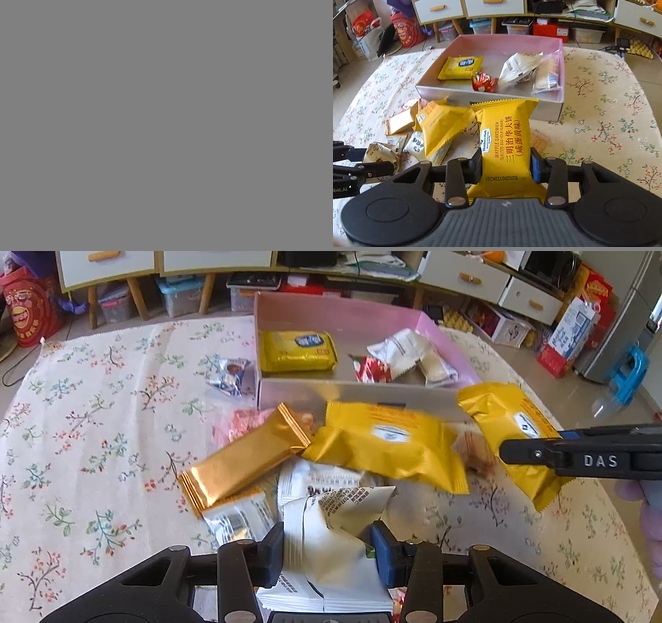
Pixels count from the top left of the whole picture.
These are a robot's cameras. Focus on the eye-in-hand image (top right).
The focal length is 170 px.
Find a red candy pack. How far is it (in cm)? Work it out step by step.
Pixel: (484, 82)
Endpoints: (471, 80), (497, 83)
Span in pixels = √((497 - 471)² + (83 - 80)²) = 26 px
True span ≈ 4.3 cm
Distance = focal length × true span / span in pixels = 170 × 4.3 / 26 = 28.1 cm
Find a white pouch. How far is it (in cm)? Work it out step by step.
Pixel: (519, 66)
Endpoints: (499, 75), (541, 58)
Span in pixels = √((541 - 499)² + (75 - 58)²) = 45 px
True span ≈ 7.9 cm
Distance = focal length × true span / span in pixels = 170 × 7.9 / 45 = 29.8 cm
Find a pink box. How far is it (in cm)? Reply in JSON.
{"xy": [560, 103], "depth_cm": 22.1}
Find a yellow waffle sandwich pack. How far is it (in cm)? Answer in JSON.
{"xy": [507, 139], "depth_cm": 11.9}
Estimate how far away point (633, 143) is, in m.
0.21
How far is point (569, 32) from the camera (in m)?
0.98
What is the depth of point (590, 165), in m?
0.08
